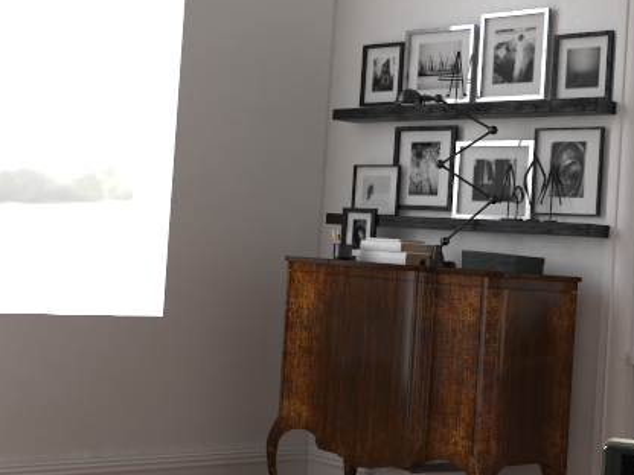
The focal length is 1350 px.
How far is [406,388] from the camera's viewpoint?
570cm

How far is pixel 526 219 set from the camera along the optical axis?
19.9 ft

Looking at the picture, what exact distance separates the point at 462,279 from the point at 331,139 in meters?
1.68

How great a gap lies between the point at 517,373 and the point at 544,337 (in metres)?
0.23

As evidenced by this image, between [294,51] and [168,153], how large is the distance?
95cm

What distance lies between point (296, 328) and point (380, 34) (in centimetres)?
162

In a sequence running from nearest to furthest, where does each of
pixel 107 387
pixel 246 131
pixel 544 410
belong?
1. pixel 544 410
2. pixel 107 387
3. pixel 246 131

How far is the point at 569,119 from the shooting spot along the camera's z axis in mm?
6048

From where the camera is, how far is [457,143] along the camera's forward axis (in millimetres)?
6425

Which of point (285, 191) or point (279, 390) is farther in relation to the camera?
point (285, 191)

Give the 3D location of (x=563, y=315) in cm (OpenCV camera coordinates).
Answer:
(102, 33, 582)

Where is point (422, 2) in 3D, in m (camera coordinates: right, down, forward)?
(0.51, -1.15, 6.66)

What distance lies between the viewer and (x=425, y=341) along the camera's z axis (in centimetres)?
569

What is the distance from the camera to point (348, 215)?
6681mm

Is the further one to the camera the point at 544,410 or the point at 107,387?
the point at 107,387

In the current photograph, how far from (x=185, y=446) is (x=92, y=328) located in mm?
820

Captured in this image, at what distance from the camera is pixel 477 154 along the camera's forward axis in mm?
6344

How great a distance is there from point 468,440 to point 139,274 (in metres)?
1.85

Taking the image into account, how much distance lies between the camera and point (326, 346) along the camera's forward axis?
6.04m

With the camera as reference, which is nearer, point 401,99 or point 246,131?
point 401,99

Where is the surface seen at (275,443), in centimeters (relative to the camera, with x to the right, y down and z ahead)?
(-20, 95, 629)

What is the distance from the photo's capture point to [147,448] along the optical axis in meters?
6.31

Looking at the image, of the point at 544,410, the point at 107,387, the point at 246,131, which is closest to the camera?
the point at 544,410
